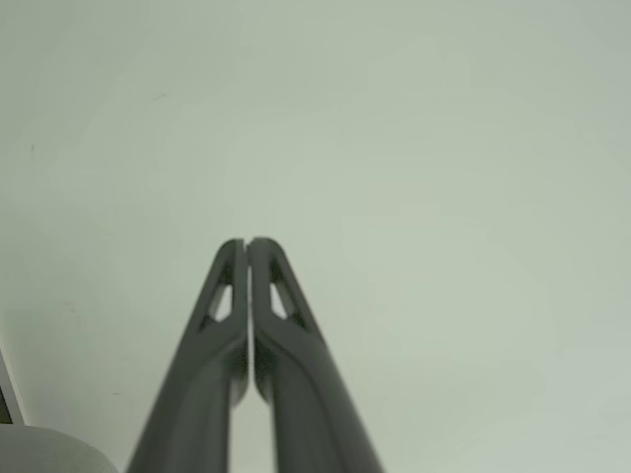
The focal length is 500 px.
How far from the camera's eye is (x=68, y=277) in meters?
0.739

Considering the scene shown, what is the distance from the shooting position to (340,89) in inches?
24.88

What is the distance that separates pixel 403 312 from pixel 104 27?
1.994 ft

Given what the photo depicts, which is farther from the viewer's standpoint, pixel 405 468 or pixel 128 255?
pixel 405 468

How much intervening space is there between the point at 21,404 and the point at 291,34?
0.828 m

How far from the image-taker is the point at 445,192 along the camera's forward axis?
0.726m

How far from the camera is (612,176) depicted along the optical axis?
0.735 meters

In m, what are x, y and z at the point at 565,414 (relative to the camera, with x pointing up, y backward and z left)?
(-0.327, -1.000, -0.456)

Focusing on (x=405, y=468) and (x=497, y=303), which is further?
(x=405, y=468)

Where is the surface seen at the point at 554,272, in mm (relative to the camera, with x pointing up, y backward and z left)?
(-53, -817, -358)

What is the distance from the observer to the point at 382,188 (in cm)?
71.2

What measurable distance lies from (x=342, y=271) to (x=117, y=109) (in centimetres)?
40.4

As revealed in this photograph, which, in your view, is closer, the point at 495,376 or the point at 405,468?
the point at 495,376

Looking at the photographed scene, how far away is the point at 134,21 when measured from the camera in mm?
556

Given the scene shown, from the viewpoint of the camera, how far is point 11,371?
0.834 m

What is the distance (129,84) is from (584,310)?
77.3 cm

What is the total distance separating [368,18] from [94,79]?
0.343 meters

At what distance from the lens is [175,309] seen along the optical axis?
791 mm

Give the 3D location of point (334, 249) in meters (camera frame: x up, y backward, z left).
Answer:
(-0.019, -0.759, -0.027)

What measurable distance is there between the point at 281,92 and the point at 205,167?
0.144 m

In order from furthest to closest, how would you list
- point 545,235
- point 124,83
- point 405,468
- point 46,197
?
1. point 405,468
2. point 545,235
3. point 46,197
4. point 124,83

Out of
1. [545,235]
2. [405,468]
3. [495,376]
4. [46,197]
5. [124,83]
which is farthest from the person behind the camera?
[405,468]

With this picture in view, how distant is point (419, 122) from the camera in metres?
0.667
